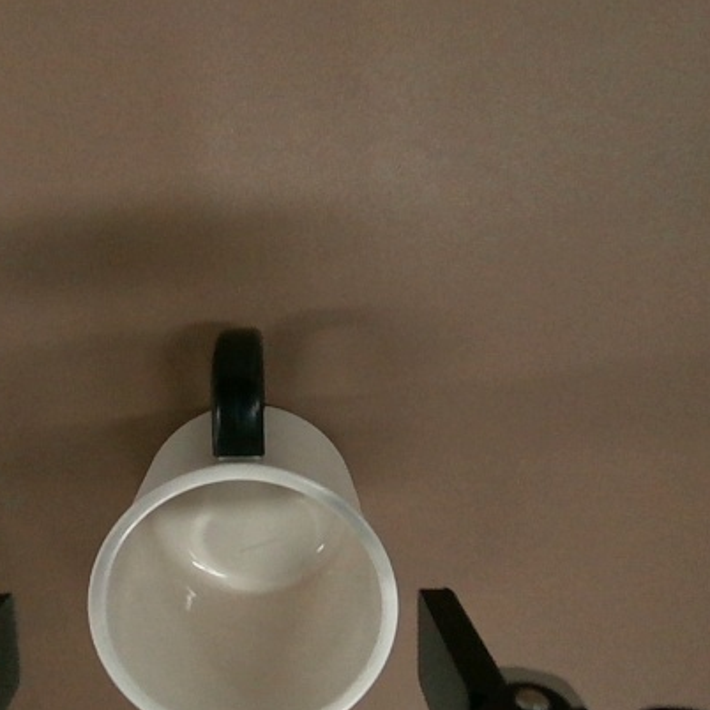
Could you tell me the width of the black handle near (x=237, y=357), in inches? I'd say 0.6 inches.
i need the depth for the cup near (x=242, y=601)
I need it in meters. I'd estimate 0.290 meters.
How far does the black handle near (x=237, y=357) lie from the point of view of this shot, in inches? The depth is 8.8 inches.
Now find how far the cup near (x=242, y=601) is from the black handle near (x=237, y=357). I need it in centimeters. ~12.4 centimeters
